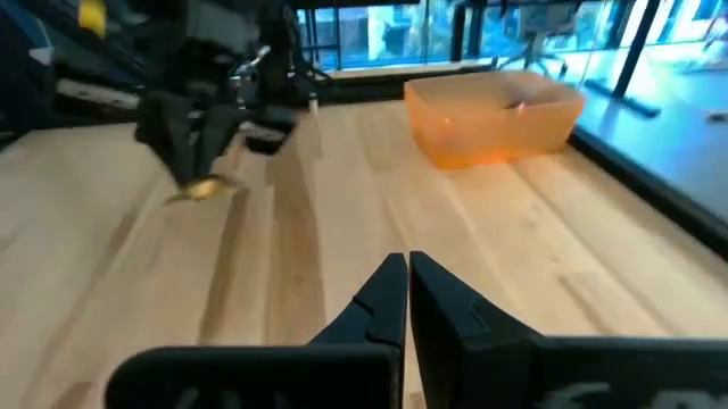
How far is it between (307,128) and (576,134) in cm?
35.0

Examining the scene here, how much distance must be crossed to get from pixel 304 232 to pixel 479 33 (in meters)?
3.46

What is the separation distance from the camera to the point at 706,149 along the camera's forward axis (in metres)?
2.17

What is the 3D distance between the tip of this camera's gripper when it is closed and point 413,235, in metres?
0.23

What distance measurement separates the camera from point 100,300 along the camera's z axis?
279 mm

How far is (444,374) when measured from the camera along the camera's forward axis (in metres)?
0.07

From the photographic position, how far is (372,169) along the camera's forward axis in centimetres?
42.9

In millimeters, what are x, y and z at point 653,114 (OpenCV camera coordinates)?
(2014, -653, 2610)

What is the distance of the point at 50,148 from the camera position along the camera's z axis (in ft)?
1.61

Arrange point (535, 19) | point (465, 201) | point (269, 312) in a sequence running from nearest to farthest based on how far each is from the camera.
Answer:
point (269, 312) → point (465, 201) → point (535, 19)

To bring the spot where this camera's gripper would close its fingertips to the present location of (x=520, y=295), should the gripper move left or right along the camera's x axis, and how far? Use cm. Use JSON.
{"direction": "right", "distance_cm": 10.1}

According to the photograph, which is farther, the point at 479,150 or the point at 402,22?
the point at 402,22

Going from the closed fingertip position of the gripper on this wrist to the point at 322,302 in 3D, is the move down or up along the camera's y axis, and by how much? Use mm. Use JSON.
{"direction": "down", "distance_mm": 54}

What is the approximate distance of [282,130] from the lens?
1.176ft

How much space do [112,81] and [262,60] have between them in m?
0.29

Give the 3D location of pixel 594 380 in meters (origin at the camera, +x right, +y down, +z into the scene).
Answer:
(0.022, 0.017, 0.036)

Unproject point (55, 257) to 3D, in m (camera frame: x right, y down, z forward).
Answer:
(-0.275, 0.045, 0.318)

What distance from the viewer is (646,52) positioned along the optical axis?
329.5cm

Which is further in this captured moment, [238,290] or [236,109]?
[236,109]

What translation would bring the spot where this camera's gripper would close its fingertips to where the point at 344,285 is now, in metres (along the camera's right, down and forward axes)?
(-0.031, 0.044, 0.178)

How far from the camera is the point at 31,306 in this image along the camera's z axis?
10.81 inches

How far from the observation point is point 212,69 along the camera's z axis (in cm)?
30.0

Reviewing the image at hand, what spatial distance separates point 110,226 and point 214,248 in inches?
4.54

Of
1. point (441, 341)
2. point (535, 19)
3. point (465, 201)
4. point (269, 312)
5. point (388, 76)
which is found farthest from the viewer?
point (535, 19)

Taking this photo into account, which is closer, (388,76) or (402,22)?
(388,76)

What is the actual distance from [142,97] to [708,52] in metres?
4.63

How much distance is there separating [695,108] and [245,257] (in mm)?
3491
